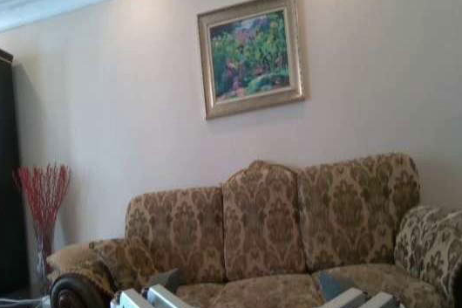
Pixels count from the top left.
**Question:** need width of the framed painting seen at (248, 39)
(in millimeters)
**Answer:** 772mm

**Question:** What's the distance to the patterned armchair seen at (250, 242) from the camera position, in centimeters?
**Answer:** 189.3cm

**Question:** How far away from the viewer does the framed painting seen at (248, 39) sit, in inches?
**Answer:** 88.6in

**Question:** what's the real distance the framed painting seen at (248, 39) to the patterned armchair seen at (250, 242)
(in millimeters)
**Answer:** 1209mm

